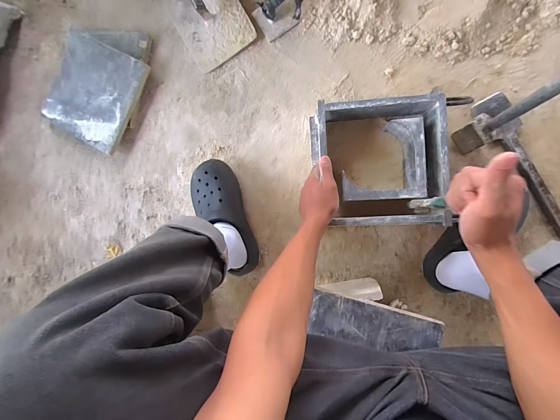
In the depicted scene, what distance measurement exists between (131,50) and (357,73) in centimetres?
58.0

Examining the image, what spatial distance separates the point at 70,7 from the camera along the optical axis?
813mm

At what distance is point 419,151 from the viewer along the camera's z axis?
494mm

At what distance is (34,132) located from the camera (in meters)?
0.827

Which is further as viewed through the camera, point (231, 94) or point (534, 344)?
point (231, 94)

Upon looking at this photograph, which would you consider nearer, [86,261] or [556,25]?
[556,25]

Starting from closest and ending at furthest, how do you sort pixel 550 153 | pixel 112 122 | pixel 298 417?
pixel 298 417
pixel 550 153
pixel 112 122

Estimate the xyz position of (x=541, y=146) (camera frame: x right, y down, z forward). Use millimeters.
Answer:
(572, -140, 589)

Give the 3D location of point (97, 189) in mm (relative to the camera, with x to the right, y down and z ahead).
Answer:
(-504, -57, 792)

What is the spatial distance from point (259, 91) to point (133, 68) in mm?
333

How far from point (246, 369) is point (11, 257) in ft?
3.140

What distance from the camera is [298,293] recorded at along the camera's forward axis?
13.06 inches

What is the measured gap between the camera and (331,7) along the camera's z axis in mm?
640

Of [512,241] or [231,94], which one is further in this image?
[231,94]

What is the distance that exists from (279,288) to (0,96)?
3.495ft

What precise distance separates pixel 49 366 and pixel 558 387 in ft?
1.384

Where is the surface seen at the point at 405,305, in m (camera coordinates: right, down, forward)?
(0.292, 0.222, 0.640)

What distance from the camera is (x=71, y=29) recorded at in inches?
31.15

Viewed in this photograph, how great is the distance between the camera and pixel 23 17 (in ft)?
2.808

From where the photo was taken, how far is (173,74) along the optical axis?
737mm

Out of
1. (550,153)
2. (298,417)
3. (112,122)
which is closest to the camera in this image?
(298,417)

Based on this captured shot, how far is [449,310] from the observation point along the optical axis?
621mm

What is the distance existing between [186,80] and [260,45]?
0.208m
